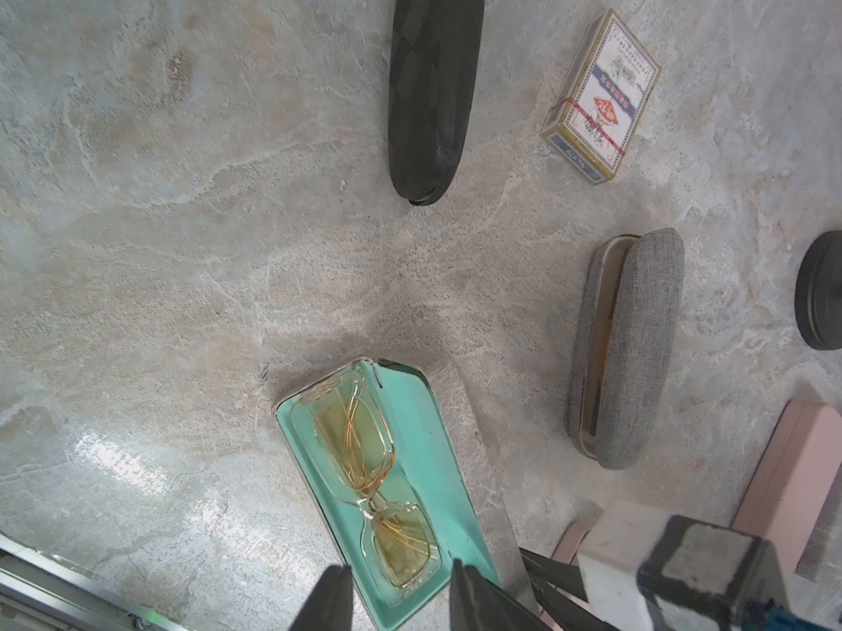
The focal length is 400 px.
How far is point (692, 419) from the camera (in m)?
0.37
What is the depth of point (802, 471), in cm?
38.6
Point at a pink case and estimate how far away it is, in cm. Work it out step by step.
Location: (788, 487)
Edge pixels: (757, 467), (825, 497)
Apparent size = √((825 − 757)² + (497 − 467)²) = 74 px
Physical size ≈ 7.1 cm
Depth = focal length × physical size / apparent size = 400 × 7.1 / 74 = 38.4 cm
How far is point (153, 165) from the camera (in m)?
0.21
